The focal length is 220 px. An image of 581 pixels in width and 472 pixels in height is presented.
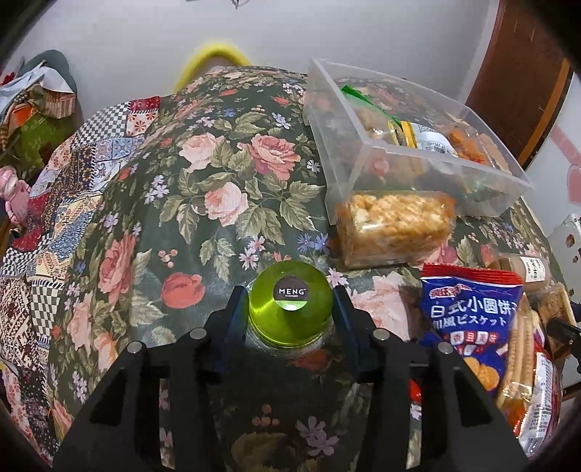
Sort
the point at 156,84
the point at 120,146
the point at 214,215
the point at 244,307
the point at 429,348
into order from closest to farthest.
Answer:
the point at 429,348 → the point at 244,307 → the point at 214,215 → the point at 120,146 → the point at 156,84

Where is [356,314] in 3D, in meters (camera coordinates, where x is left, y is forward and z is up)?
(-0.027, 0.087, -0.034)

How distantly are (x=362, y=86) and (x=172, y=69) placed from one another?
1169mm

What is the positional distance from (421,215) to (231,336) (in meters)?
0.119

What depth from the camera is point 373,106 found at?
16.7cm

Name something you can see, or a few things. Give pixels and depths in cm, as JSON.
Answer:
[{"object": "floral cloth", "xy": [203, 189], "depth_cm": 16.1}, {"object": "green-capped jar", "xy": [291, 305], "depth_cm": 9.2}]

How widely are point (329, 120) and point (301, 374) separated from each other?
0.173m

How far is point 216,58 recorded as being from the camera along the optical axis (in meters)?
0.849

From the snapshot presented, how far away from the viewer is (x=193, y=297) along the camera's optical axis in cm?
12.2

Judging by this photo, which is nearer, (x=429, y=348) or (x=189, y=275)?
(x=429, y=348)

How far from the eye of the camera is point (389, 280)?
0.140 m

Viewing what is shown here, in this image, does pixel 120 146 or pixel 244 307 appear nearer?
pixel 244 307

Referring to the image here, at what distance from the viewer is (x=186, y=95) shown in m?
0.321

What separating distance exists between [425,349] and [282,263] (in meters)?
0.079

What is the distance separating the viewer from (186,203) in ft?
0.500

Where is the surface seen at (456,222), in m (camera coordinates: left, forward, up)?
(-0.159, 0.174, 0.012)

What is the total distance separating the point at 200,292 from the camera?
0.125m

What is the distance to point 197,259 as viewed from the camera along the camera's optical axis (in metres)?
0.135
